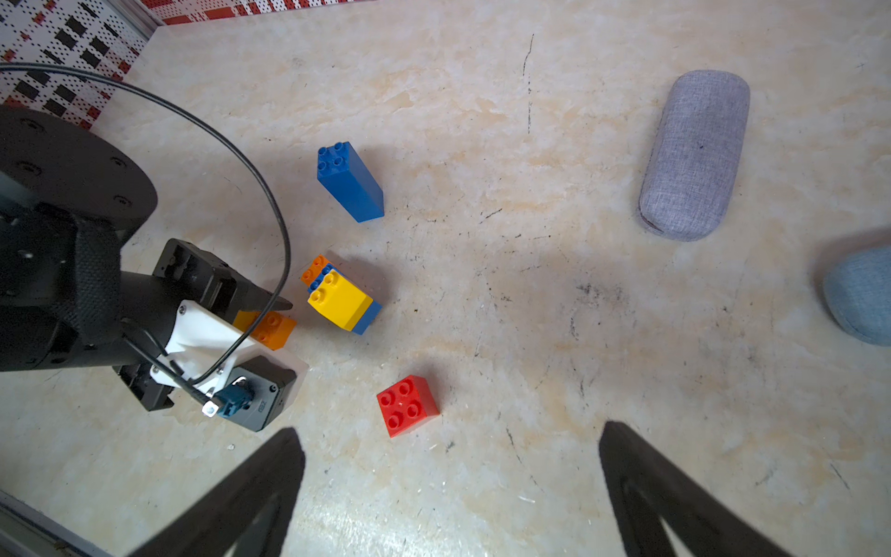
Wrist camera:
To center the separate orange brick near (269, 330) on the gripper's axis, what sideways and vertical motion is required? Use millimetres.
left by 177 mm, down by 95 mm
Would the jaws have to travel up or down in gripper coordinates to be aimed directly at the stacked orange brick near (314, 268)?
down
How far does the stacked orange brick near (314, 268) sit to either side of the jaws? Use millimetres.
left by 141 mm
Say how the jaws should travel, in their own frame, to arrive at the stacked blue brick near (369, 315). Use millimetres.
left by 74 mm, down by 72 mm, forward by 177 mm
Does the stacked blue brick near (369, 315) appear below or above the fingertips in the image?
above
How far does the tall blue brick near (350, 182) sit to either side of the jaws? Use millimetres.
left by 96 mm
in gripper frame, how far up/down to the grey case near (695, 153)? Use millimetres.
up by 55 mm
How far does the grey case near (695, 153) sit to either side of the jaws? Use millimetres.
right by 200 mm
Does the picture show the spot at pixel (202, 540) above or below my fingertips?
below
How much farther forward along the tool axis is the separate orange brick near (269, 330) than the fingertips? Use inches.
~7.3 in
